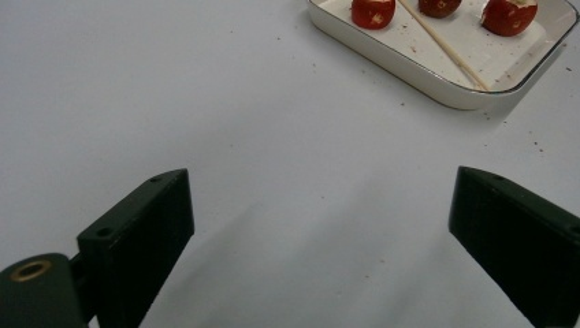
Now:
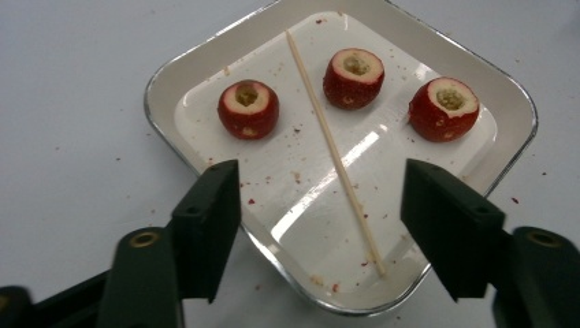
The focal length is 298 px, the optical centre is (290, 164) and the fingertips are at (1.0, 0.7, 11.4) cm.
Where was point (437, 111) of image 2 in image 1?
[508, 5]
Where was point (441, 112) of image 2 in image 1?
[512, 5]
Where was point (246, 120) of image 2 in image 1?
[379, 7]
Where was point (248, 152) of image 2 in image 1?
[374, 36]
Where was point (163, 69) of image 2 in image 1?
out of view
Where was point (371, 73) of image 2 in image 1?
out of view
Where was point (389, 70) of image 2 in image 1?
out of view
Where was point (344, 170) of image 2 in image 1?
[445, 47]
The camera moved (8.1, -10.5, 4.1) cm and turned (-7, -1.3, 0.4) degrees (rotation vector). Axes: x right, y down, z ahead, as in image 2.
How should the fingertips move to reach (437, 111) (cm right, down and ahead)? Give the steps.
Match in image 1: (508, 5)
Lens distortion: small
Without the rotation = (508, 5) rotated by (7, 1.3, -0.4) degrees = (535, -51)
Disparity in y = -51 − 111 = -162 px
Pixels from centre = -51 − 164 = -215 px
Depth = (focal length × move down − pixels from centre × move ahead) ÷ disparity = (298 × (-10.5) − (-215) × 4.1) ÷ (-162) = (-3129 − (-881.5)) ÷ (-162) = -2247.5 ÷ (-162) = 13.9 cm
Right of the camera = (x − centre x) × depth ÷ focal length = (437 − 290) × 13.9 ÷ 298 = 6.9 cm
Down from the camera = (y − centre y) × depth ÷ focal length = (111 − 164) × 13.9 ÷ 298 = -2.5 cm
Offset = (right, down, depth) − fingertips = (6.9, -2.5, 13.9) − (1.0, 0.7, 11.4) = (5.9, -3.2, 2.5) cm
Between the fingers? no
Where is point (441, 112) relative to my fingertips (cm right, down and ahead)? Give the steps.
Match in image 1: (512, 5)
Lens distortion: small
Without the rotation = (512, 5) rotated by (7, 1.3, -0.4) degrees = (540, -51)
Disparity in y = -51 − 112 = -163 px
Pixels from centre = -51 − 164 = -215 px
Depth = (focal length × move down − pixels from centre × move ahead) ÷ disparity = (298 × (-10.5) − (-215) × 4.1) ÷ (-163) = (-3129 − (-881.5)) ÷ (-163) = -2247.5 ÷ (-163) = 13.8 cm
Right of the camera = (x − centre x) × depth ÷ focal length = (441 − 290) × 13.8 ÷ 298 = 7.0 cm
Down from the camera = (y − centre y) × depth ÷ focal length = (112 − 164) × 13.8 ÷ 298 = -2.4 cm
Offset = (right, down, depth) − fingertips = (7.0, -2.4, 13.8) − (1.0, 0.7, 11.4) = (6.0, -3.1, 2.4) cm
Between the fingers? no
